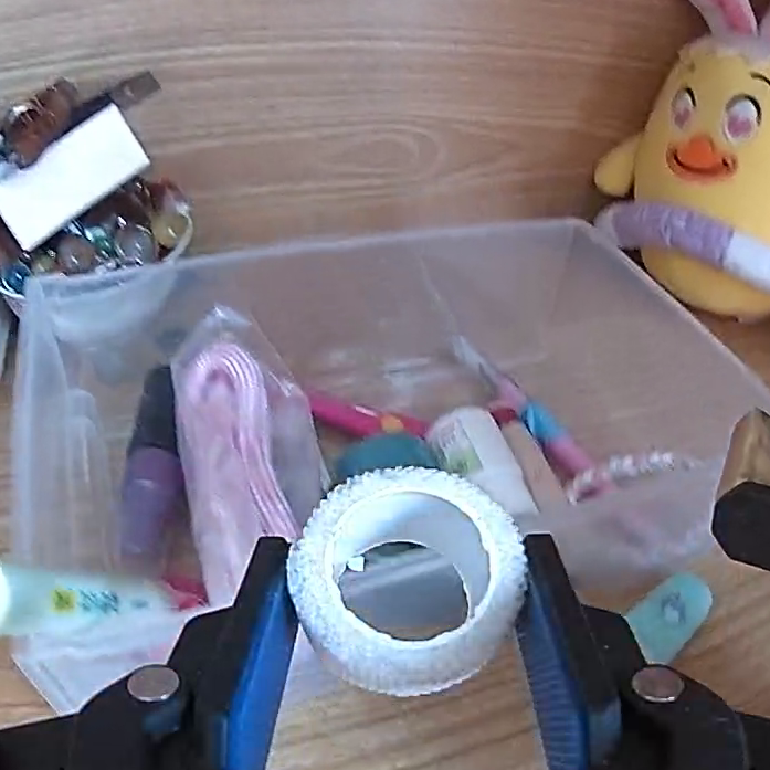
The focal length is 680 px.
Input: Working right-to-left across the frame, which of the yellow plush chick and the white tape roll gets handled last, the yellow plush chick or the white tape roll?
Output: the white tape roll
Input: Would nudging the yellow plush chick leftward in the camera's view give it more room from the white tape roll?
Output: no
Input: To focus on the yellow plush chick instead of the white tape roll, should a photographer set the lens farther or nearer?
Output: farther
